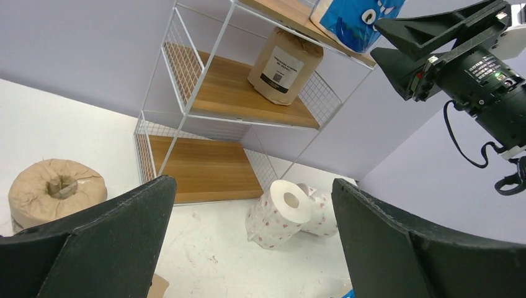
### Relative to the gripper, is the labelled tan roll at 285,65 on the right or the left in this photo?
right

### Seen in the photo, is the labelled tan roll at 285,65 positioned left or right of the upright tan roll at 56,189?
right

### Which is it in the photo: is the labelled tan roll at 285,65 up or down from the upright tan roll at 56,189?
up

### Would a 20 centimetres advance of the gripper push its fingertips past the spot where they're even with the labelled tan roll at 285,65?
No

